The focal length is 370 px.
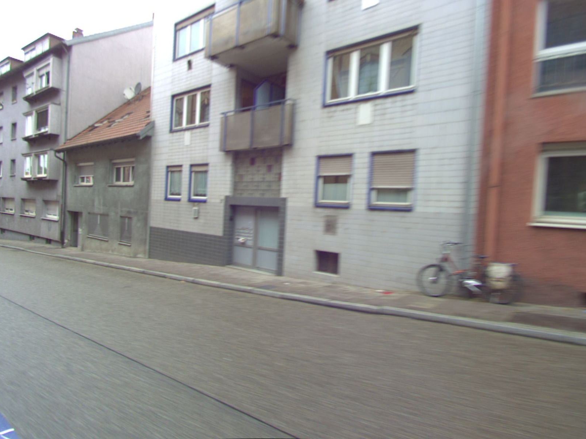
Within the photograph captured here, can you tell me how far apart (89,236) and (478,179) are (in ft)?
59.5

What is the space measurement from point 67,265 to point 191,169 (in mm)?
6476

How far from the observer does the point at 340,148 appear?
9504 millimetres

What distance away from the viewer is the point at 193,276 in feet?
35.1

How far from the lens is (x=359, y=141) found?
9.17m

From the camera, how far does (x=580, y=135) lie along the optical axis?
6.68 meters

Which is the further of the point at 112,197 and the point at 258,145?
the point at 112,197

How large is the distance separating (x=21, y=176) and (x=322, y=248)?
2617cm

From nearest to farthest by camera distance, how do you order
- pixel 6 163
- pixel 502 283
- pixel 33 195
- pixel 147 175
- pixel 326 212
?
pixel 502 283, pixel 326 212, pixel 147 175, pixel 33 195, pixel 6 163

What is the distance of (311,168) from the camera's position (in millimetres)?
10013

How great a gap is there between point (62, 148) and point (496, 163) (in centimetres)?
2165

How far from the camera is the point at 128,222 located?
52.9 ft

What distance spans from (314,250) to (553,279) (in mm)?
5102

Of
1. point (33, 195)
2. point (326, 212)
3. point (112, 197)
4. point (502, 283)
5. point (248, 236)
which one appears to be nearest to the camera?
point (502, 283)

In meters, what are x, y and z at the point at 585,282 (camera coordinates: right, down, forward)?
(4.95, 1.04, 6.60)

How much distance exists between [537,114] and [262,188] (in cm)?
699

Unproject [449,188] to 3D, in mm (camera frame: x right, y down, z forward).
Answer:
(3255, -619, 7890)

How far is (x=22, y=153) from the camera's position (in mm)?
25379

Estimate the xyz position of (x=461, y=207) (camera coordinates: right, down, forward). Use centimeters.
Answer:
(343, -23, 777)

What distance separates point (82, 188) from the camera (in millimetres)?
19096

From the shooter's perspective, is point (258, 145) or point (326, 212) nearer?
point (326, 212)

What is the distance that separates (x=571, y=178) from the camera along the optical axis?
6.91 m

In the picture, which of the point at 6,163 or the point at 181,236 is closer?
the point at 181,236
